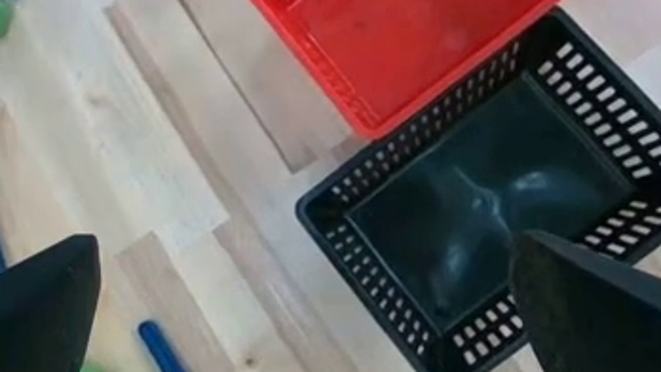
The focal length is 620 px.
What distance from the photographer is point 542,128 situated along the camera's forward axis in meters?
0.338

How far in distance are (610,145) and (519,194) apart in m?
0.050

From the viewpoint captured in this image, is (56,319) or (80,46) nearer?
(56,319)

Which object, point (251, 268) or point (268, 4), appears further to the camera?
point (251, 268)

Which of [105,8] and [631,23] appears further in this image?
[105,8]

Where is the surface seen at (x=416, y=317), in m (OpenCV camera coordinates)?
(0.044, 0.068, 0.332)

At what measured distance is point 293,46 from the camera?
0.993 ft

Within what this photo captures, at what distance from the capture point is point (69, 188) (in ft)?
1.202

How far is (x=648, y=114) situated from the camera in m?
0.287

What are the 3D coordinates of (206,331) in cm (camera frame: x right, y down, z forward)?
(-7.2, 8.3, 35.2)

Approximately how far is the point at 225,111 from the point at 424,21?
124mm

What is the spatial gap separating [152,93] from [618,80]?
24.7 centimetres

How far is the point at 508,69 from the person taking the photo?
0.323 metres

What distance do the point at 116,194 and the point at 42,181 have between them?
0.051 m

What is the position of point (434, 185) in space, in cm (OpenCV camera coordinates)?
(5.4, -0.1, 34.1)

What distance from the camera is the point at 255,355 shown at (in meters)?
0.348

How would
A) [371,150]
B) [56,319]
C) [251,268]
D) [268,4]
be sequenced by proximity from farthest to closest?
[251,268] → [268,4] → [371,150] → [56,319]

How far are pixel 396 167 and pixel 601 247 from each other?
105 mm

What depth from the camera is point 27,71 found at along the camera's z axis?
1.227ft

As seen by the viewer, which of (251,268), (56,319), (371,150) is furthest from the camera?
(251,268)

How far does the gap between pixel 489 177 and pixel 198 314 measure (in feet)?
0.584

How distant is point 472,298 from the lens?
336mm

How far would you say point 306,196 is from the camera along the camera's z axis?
29.6cm
